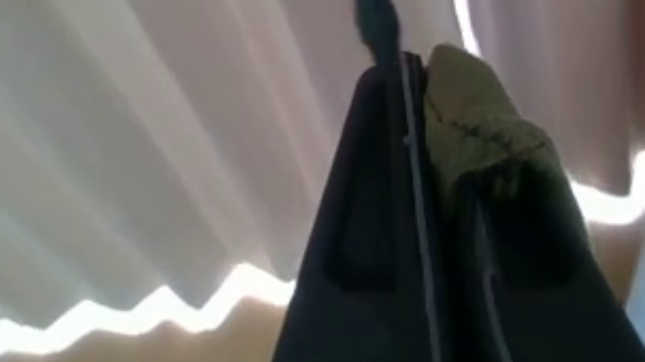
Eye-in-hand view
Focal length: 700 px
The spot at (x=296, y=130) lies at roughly 37.5 in from the camera.
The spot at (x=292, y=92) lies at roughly 35.1 in from the camera.
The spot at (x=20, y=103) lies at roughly 34.0 in from the camera.
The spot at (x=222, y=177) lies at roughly 40.2 in from the camera.
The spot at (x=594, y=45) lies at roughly 33.6 in from the camera.
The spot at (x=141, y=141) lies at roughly 37.3 in from the camera.
